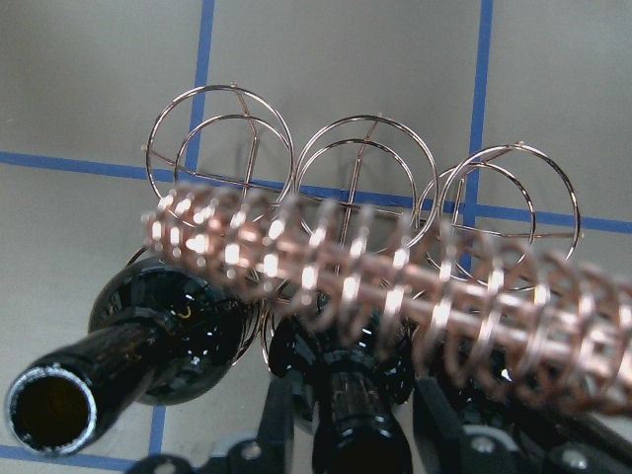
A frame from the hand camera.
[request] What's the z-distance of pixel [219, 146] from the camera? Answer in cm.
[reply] About 37.9 cm from the camera.
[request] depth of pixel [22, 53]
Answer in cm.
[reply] About 37.9 cm from the camera.
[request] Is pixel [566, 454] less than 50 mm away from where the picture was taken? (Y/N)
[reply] N
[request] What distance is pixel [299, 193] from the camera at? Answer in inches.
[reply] Depth: 14.8 in.
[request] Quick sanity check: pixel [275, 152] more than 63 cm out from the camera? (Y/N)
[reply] N
